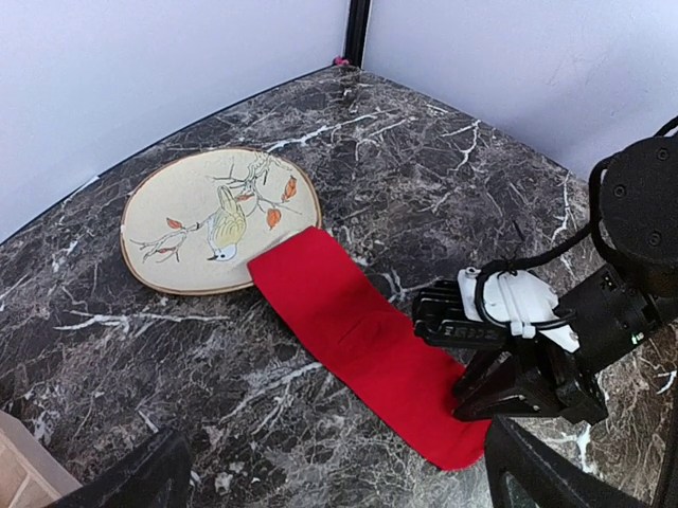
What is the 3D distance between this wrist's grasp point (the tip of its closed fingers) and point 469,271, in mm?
136

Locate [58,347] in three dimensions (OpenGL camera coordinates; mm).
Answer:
(-240, -82, -252)

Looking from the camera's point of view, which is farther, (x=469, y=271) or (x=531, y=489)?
(x=469, y=271)

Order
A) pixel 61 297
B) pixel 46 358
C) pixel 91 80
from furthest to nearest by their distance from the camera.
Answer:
pixel 91 80 > pixel 61 297 > pixel 46 358

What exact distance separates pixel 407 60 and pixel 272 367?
0.656 metres

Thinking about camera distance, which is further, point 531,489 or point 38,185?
point 38,185

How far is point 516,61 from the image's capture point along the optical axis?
517mm

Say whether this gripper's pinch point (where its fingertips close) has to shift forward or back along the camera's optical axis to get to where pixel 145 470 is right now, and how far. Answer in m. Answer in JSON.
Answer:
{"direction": "back", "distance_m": 0.026}

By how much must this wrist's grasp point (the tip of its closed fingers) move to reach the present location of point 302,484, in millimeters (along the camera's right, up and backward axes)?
(-21, -103, -122)

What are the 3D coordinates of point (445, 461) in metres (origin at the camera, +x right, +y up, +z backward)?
(0.083, -0.149, -0.225)

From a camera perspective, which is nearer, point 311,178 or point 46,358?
point 46,358

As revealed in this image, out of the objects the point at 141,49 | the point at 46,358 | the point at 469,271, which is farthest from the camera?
the point at 141,49

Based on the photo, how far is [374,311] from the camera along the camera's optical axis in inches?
11.82

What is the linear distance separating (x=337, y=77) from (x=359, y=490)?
24.59 inches

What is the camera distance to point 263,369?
265 millimetres

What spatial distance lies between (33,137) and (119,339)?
0.904 ft

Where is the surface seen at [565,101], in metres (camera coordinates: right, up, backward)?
(0.403, 0.265, -0.496)

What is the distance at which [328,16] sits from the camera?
599mm

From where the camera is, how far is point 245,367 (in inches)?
10.43

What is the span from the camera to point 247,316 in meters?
0.294

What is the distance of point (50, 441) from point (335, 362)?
0.244 m

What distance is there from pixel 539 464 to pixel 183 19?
54.6 cm

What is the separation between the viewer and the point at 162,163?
1.367 feet

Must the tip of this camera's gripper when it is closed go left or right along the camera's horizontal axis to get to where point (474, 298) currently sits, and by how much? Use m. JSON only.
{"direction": "right", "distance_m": 0.072}

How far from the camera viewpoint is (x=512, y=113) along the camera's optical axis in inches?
22.84

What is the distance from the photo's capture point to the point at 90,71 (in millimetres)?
332

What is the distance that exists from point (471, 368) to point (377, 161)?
0.290m
